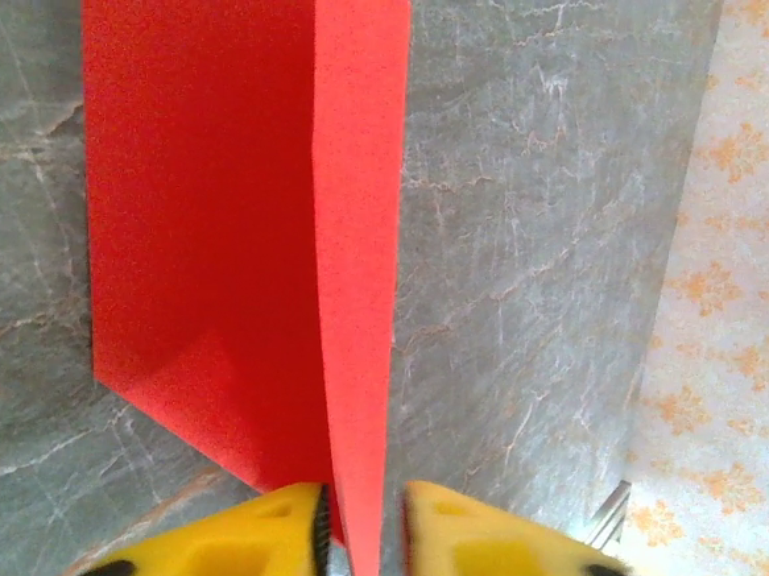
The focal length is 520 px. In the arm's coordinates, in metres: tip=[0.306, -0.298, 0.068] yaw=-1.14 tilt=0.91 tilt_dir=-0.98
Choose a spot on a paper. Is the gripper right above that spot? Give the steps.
Paper: at (235, 237)
Where the gripper would land: (351, 501)
Error right in the image ≈ -0.005 m
Error up in the image ≈ 0.047 m
Image right, in the arm's axes = (cos(yaw), sin(yaw)) = (cos(-1.14), sin(-1.14)) = (0.418, -0.909)
Image up, in the arm's axes = (-sin(yaw), cos(yaw)) = (0.909, 0.418)
Move = error right · image right + error up · image up = -0.005 · (0.418, -0.909) + 0.047 · (0.909, 0.418) = (0.041, 0.024) m
Target = tip + move = (0.306, -0.298) + (0.041, 0.024) = (0.347, -0.274) m
Length of the move = √(0.041² + 0.024²) = 0.048 m
Lined up (within 0.02 m)? 0.048 ≥ 0.02, so no
